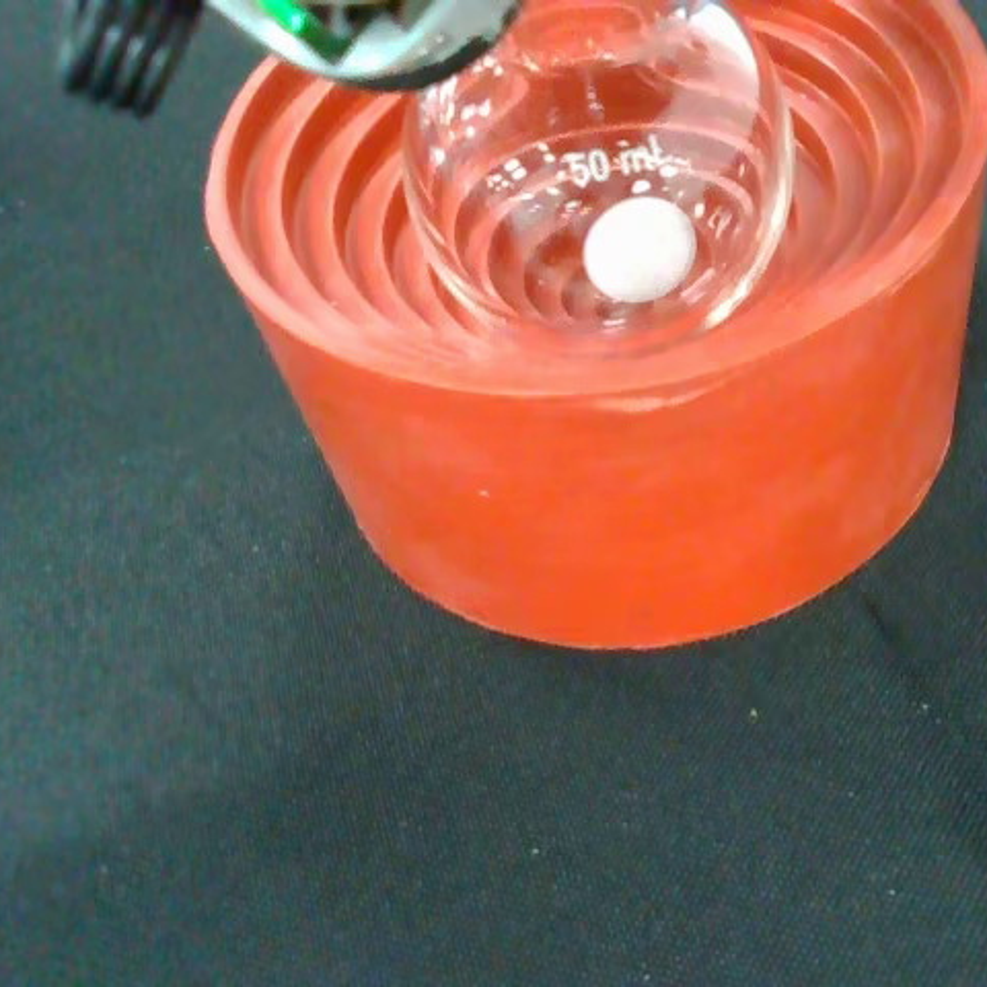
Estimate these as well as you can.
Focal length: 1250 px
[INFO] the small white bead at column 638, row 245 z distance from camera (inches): 5.6
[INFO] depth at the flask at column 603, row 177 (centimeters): 14.3
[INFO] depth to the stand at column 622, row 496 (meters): 0.139
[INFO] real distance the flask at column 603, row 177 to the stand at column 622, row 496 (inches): 1.4
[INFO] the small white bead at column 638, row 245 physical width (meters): 0.013
